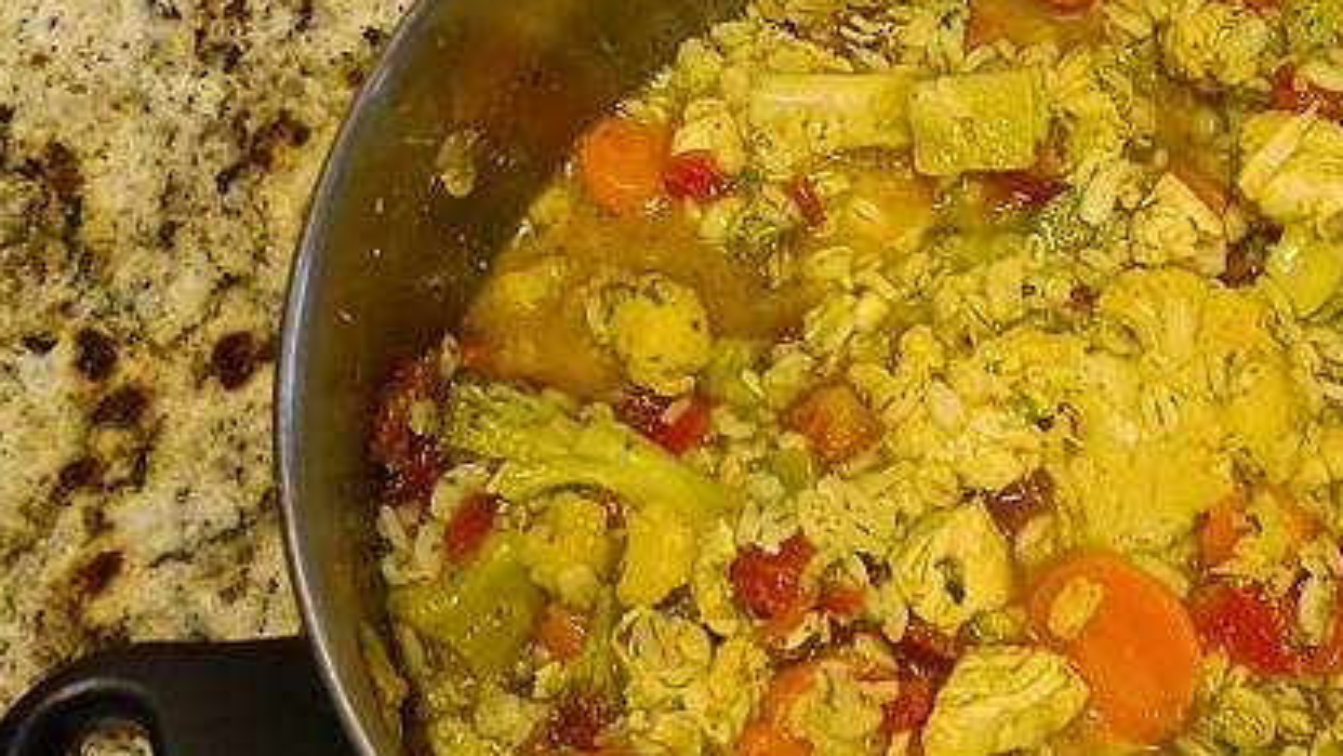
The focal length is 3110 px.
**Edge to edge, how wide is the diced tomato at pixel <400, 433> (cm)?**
1.0

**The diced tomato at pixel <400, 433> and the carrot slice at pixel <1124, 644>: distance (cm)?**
12.0

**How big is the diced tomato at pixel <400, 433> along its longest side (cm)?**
2.3

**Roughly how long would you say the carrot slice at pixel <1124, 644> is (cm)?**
3.1

